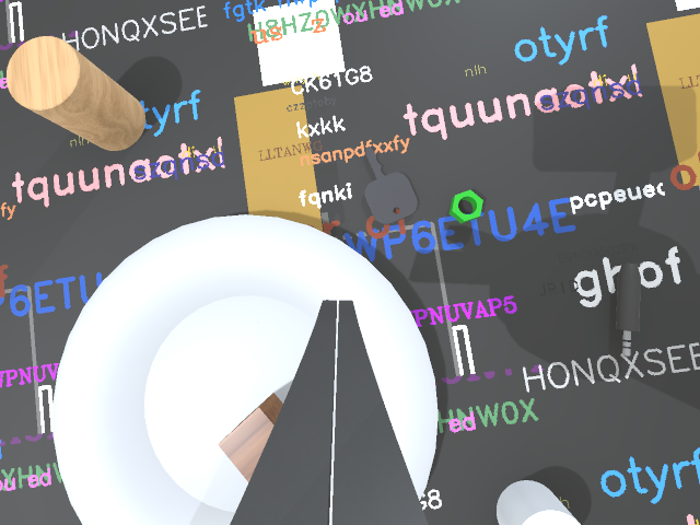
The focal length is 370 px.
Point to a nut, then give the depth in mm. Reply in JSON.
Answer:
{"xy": [469, 198], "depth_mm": 216}

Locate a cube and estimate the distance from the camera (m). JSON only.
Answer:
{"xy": [252, 436], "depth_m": 0.187}

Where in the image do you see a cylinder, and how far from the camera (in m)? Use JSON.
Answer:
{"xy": [73, 93], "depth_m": 0.184}

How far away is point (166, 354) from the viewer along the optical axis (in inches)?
8.69

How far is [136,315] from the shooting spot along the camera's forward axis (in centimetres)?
21.7

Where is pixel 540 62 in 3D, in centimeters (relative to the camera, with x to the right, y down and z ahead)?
(11.5, -12.0, 22.5)

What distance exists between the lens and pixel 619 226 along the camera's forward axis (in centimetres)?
21.4

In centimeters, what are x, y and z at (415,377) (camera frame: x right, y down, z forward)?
(3.5, 6.2, 20.1)

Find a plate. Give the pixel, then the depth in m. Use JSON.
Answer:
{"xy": [216, 363], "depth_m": 0.219}

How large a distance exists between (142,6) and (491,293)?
0.287 m

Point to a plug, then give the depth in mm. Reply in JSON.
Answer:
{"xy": [628, 303], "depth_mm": 202}

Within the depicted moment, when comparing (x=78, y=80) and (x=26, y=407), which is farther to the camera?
(x=26, y=407)

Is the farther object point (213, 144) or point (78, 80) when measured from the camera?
point (213, 144)

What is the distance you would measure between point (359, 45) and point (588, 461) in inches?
10.89

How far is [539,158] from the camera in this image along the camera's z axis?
0.220m

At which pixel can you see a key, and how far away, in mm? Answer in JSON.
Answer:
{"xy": [388, 194], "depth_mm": 221}

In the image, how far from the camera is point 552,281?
0.214 m

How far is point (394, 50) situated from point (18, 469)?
34.3 centimetres

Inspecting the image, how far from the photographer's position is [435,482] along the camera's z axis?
8.26 inches

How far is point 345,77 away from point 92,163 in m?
0.169

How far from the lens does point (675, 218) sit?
213 millimetres

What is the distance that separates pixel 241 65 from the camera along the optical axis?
0.776 feet
